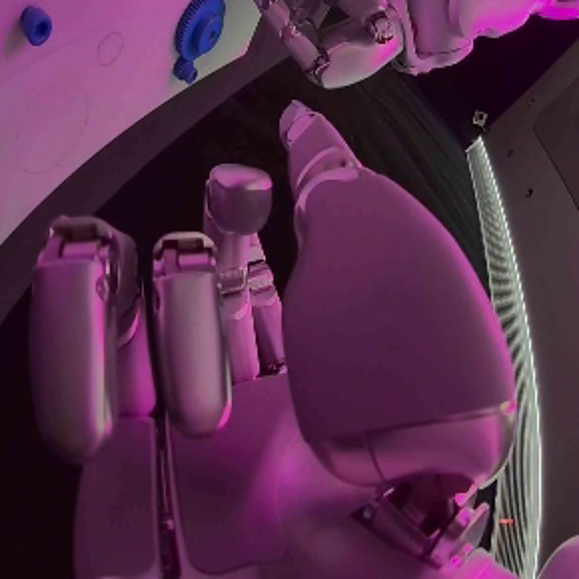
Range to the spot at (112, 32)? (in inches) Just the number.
4.9
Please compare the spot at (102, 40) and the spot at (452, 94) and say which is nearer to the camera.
spot at (102, 40)
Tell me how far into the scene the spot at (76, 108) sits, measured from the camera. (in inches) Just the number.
5.6
